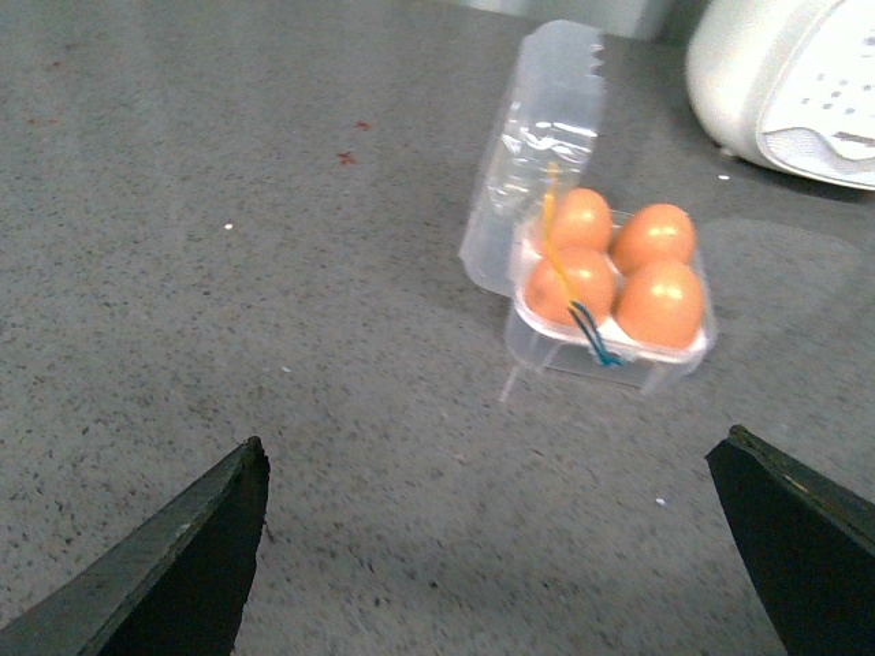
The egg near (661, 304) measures 39 millimetres across.
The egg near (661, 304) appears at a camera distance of 254 millimetres.
